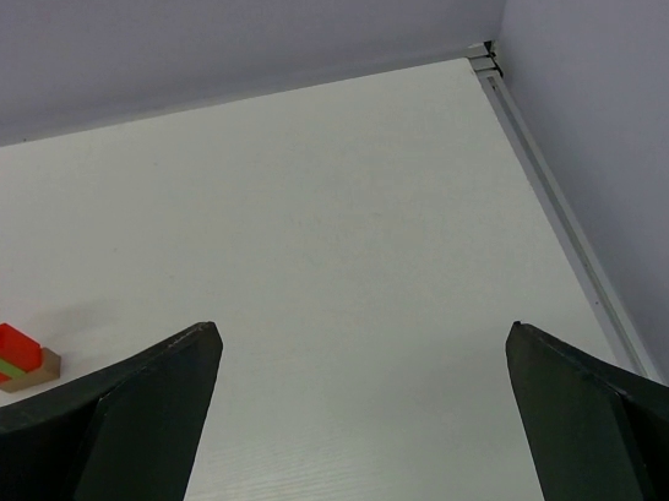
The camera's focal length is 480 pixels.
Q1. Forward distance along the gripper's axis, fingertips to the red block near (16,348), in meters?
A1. To be level with the red block near (16,348), the gripper must still advance 0.140 meters.

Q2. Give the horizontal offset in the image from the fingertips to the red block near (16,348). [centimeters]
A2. To line the gripper up with the red block near (16,348), it needs to move 30.7 centimeters to the left.

